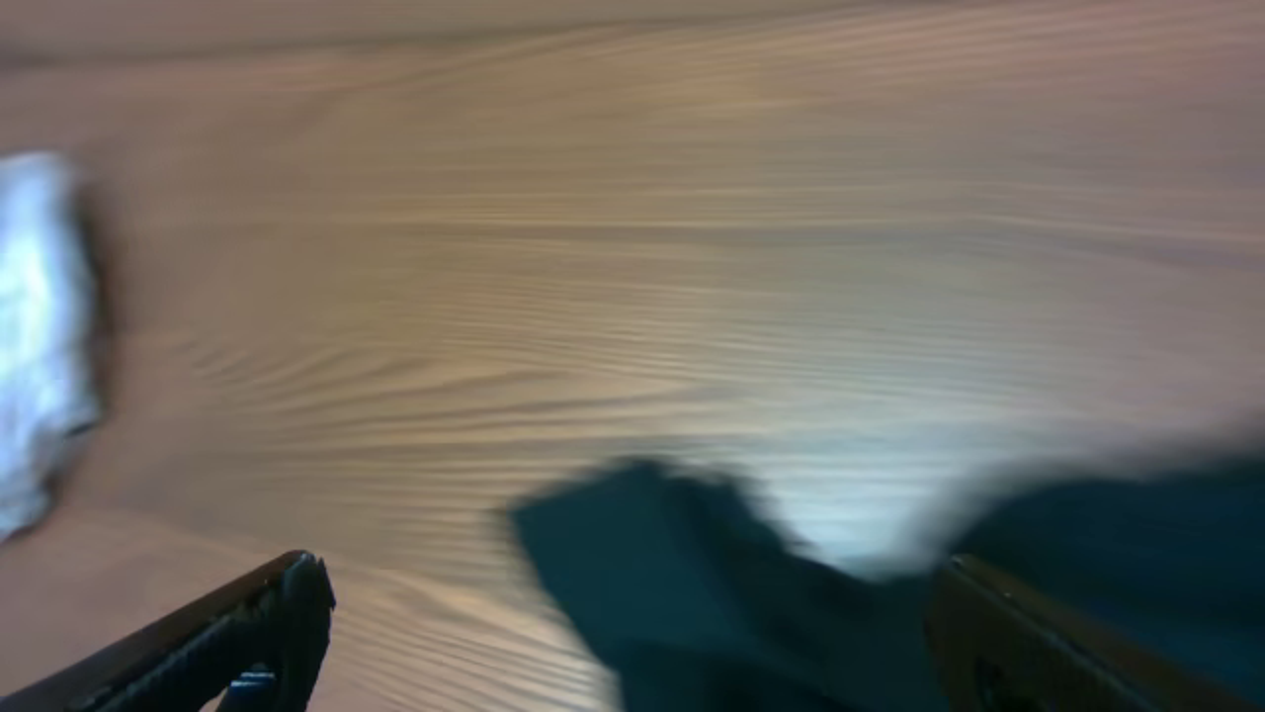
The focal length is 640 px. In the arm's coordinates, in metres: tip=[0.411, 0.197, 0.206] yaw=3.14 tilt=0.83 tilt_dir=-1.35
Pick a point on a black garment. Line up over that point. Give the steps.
Black garment: pixel (732, 625)
Spot straight below the gripper: (740, 602)
Gap right in the image ≈ -0.004 m
Gap up in the image ≈ -0.010 m
Image right, in the arm's axes = (cos(yaw), sin(yaw)) = (cos(3.14), sin(3.14)) = (-1.000, 0.002)
Image up, in the arm's axes = (-sin(yaw), cos(yaw)) = (-0.002, -1.000)
Move = gap right × image right + gap up × image up = -0.004 × (-1.000, 0.002) + (-0.010) × (-0.002, -1.000) = (0.004, 0.010) m
Target = tip + move = (0.411, 0.197) + (0.004, 0.010) = (0.415, 0.207) m
Length of the move = √(0.004² + 0.010²) = 0.011 m
Lined up before moving (within 0.02 m)? 0.011 < 0.02, so yes
